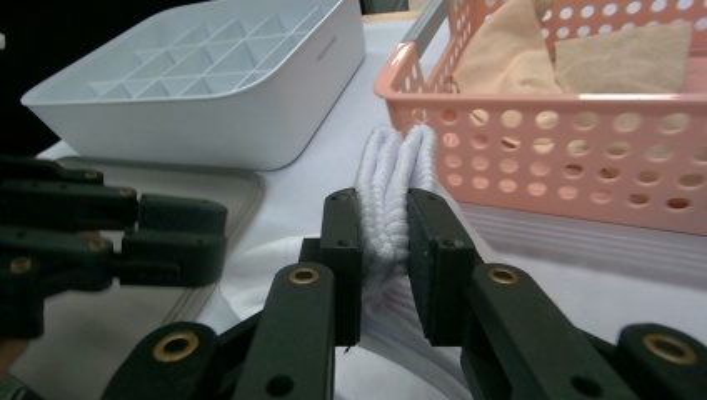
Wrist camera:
Of the point at x=601, y=20 and the point at x=134, y=152, the one sitting further away is the point at x=134, y=152.
The z-distance from the camera to the point at x=461, y=309 is 7 centimeters.
Given the point at x=671, y=147 and the point at x=112, y=120, the farther one from the lens is the point at x=112, y=120.
Between the point at x=269, y=184 and the point at x=396, y=372, the one more in the foreground is the point at x=396, y=372.
